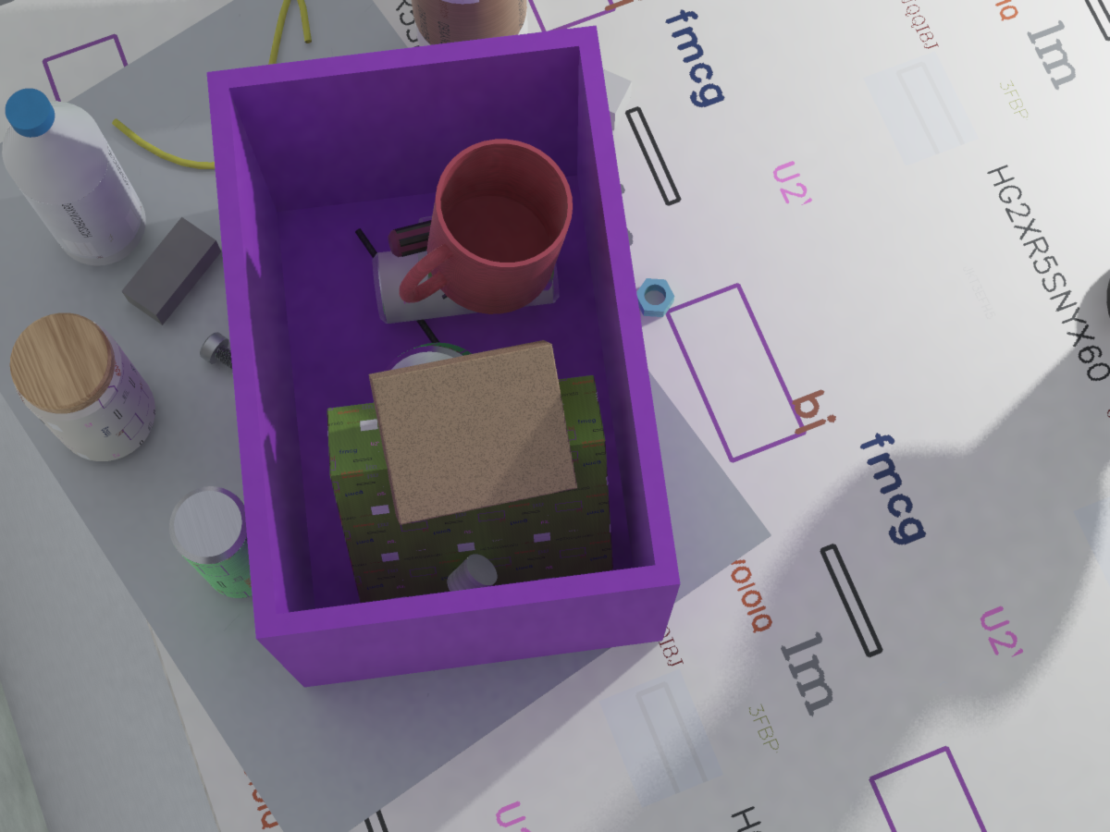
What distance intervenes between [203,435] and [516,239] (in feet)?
0.98

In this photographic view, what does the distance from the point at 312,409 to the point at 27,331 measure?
0.732 feet

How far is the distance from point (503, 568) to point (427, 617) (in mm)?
162

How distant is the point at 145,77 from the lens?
58.59 inches

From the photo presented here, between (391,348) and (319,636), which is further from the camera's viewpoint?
(391,348)

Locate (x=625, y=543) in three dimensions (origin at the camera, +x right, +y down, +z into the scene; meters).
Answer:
(0.052, 0.093, 1.381)

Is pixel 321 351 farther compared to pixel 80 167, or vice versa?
pixel 321 351

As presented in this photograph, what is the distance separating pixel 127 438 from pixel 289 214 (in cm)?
21.8

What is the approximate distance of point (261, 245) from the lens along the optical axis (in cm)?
131.9

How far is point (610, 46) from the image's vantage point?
1494mm

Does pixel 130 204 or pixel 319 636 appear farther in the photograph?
pixel 130 204

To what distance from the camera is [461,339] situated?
1424 millimetres

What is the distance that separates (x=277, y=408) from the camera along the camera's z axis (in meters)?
1.29

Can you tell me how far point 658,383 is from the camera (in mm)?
1417

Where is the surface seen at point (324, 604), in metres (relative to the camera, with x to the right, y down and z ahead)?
(-0.167, 0.137, 1.370)

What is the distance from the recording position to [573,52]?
1259 mm

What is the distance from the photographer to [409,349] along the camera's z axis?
142.2cm
